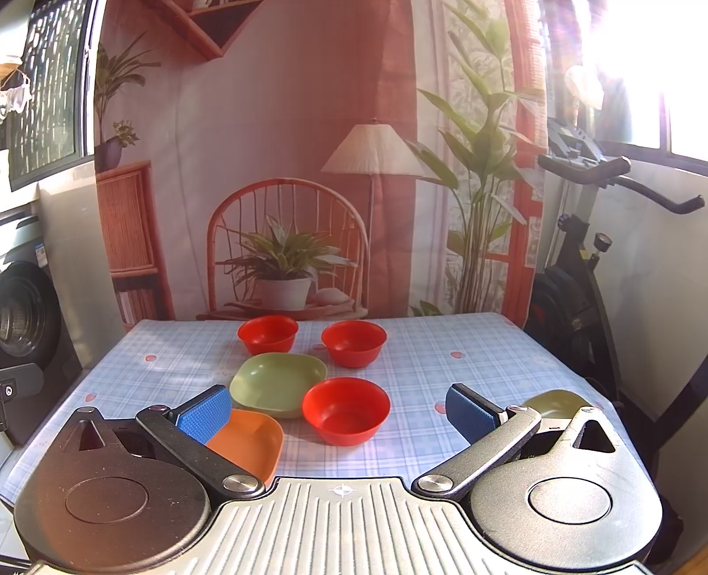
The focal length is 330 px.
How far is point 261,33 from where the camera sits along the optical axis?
56.6cm

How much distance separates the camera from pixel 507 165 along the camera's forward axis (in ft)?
2.39

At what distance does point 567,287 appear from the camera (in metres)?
0.82

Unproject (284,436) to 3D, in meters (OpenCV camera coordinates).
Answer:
(-0.079, 0.182, 0.442)

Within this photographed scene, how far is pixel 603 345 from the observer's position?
26.47 inches

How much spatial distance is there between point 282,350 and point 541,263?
33.38 inches

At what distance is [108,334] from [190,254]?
0.91 meters

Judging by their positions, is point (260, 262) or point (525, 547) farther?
point (260, 262)

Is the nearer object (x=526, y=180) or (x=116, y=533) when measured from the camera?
(x=116, y=533)

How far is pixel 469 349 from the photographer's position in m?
0.63

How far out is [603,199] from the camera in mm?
702

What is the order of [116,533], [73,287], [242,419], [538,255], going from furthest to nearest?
[73,287] > [538,255] > [242,419] > [116,533]

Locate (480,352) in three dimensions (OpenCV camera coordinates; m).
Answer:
(0.283, 0.089, 0.621)

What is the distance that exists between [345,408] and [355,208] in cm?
49.0

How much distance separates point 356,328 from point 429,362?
0.15 metres

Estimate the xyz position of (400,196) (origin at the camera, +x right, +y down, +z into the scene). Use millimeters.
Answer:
(148, -273, 766)

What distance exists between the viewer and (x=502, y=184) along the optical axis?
75.3cm

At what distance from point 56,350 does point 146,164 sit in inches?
42.41

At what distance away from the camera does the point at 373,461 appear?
39.7 centimetres

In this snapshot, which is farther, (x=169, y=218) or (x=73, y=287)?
(x=73, y=287)

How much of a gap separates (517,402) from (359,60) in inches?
30.94

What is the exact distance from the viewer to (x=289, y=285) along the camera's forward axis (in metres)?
0.85

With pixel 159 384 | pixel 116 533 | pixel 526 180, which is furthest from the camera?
pixel 526 180
